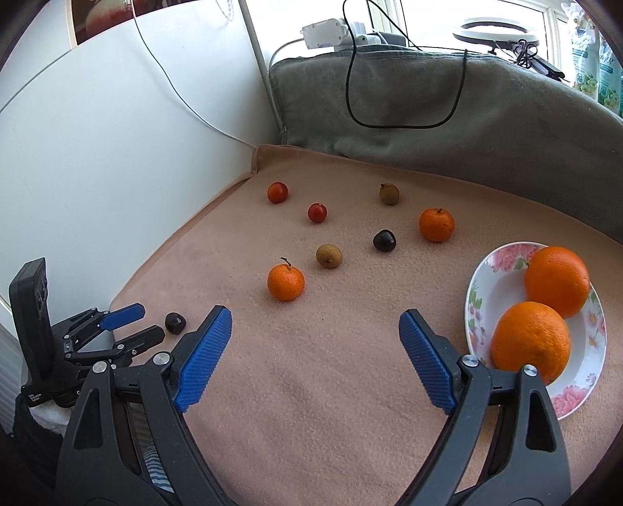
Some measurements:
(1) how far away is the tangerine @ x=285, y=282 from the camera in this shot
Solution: ~224 mm
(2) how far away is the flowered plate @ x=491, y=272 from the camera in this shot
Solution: ~176 mm
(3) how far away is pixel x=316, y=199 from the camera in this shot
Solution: ~351 mm
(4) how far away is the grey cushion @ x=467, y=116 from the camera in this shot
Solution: ~218 mm
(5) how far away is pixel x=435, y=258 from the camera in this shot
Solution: ~232 mm
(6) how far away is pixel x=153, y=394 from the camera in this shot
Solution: ~50 mm
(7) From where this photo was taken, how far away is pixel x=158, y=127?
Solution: ~278 mm
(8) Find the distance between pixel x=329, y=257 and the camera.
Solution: ~247 mm
